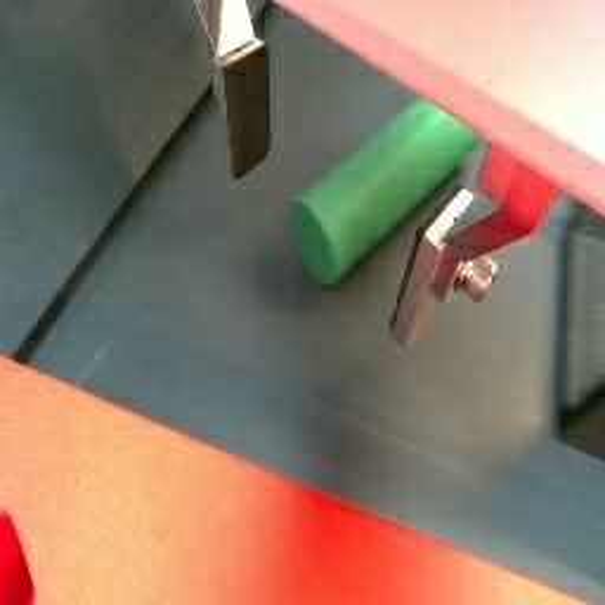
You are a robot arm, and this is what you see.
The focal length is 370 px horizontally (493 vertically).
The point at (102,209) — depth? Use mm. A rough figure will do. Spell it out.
One hundred eighty millimetres.
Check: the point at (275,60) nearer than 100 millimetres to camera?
No.
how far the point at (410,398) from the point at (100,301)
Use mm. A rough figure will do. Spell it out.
One hundred forty-two millimetres.
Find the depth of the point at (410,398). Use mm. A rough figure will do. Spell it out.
One hundred forty-seven millimetres.
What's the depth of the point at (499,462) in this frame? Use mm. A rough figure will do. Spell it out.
One hundred thirty-five millimetres.
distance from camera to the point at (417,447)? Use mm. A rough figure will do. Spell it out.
One hundred thirty-nine millimetres.
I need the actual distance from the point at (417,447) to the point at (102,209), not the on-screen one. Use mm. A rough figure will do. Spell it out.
One hundred sixty-four millimetres.
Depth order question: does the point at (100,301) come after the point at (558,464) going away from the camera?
Yes.
